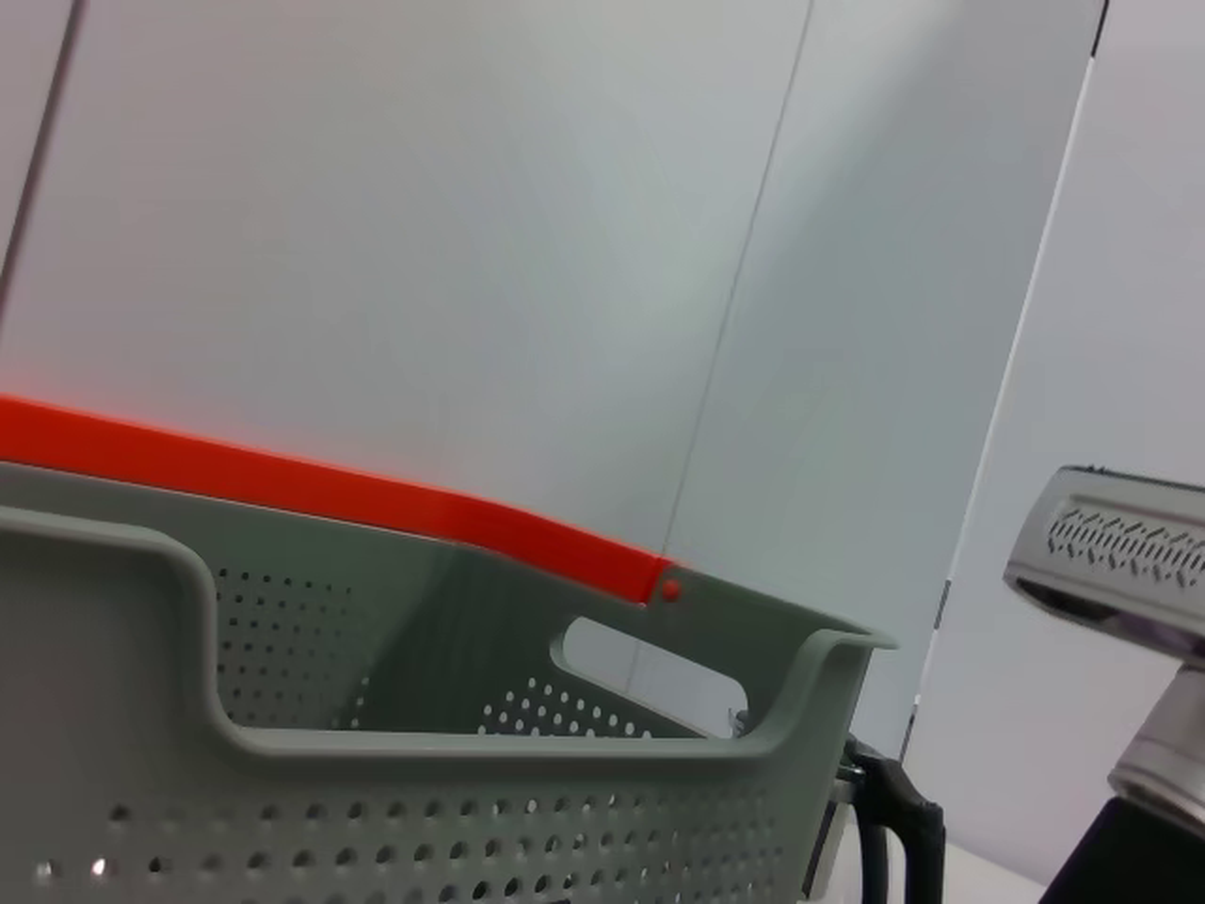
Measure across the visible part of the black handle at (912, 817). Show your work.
True size ≈ 4.1 cm
Edges: (859, 824), (942, 814)
Apparent size = √((942 − 859)² + (824 − 814)²) = 84 px
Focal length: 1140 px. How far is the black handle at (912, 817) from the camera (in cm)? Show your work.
Depth = focal length × true size ÷ apparent size = 1140 × 4.1 ÷ 84 = 55.6 cm
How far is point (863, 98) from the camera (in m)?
0.74
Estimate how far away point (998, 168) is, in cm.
88.0
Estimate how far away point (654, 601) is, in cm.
50.1
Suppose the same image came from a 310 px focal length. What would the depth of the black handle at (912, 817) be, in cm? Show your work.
Depth = focal length × true size ÷ apparent size = 310 × 4.1 ÷ 84 = 15.1 cm
